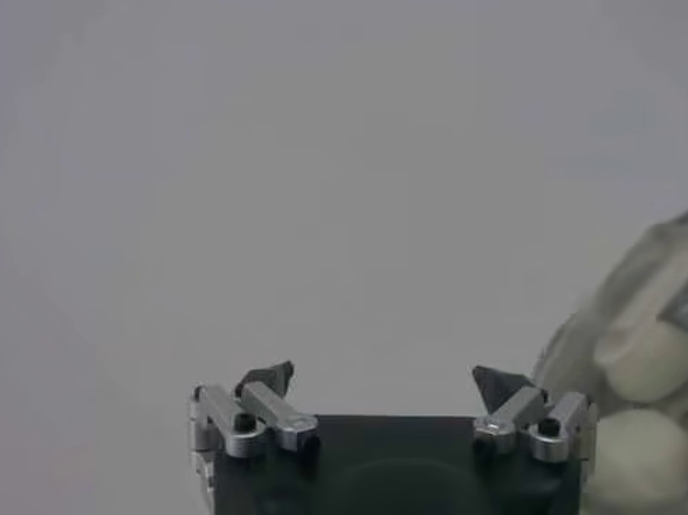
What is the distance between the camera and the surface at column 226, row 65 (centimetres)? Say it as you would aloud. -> fifty-five centimetres
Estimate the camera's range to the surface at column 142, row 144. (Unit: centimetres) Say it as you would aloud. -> fifty-six centimetres
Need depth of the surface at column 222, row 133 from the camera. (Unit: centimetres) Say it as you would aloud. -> fifty-six centimetres
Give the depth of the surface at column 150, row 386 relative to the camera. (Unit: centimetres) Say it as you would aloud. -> fifty-eight centimetres
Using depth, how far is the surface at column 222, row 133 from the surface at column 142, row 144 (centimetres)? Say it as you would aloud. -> ten centimetres
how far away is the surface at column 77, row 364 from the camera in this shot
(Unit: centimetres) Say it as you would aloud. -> fifty-eight centimetres
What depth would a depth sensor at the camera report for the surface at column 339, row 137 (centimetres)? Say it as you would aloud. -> fifty-five centimetres
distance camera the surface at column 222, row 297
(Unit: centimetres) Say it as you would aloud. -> fifty-seven centimetres
